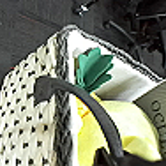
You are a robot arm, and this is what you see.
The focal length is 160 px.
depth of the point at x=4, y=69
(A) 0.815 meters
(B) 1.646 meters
A

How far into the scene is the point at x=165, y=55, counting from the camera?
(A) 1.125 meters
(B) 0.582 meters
A

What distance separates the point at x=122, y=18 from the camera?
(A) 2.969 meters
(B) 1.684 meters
B

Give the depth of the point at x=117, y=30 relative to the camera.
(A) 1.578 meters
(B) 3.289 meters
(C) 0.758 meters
A

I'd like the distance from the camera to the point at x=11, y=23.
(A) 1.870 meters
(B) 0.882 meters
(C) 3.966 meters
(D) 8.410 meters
B

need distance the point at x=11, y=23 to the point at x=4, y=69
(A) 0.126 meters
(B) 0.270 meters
B

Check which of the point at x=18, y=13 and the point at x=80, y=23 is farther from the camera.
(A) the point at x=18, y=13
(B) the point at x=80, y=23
B

